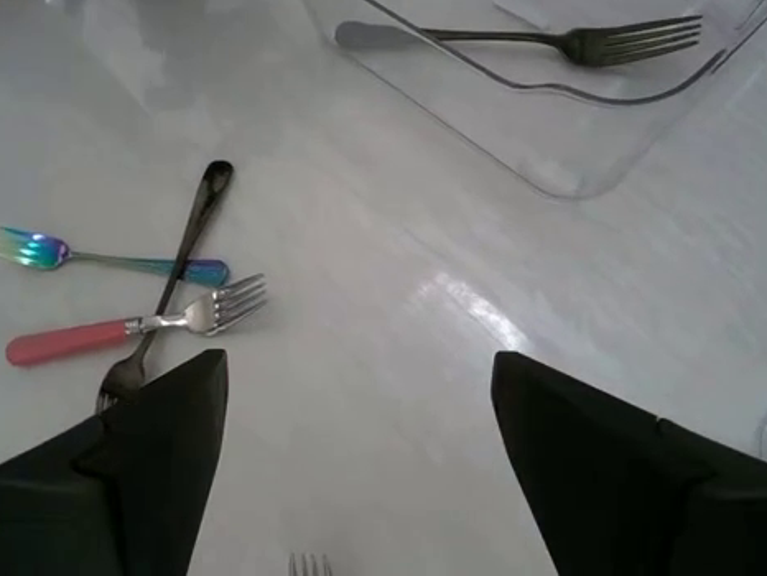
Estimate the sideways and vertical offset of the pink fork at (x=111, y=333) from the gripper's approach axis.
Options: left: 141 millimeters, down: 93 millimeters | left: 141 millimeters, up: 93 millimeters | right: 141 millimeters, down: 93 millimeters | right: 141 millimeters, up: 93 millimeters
left: 141 millimeters, down: 93 millimeters
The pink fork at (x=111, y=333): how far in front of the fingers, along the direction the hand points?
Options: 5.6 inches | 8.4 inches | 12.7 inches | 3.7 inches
8.4 inches
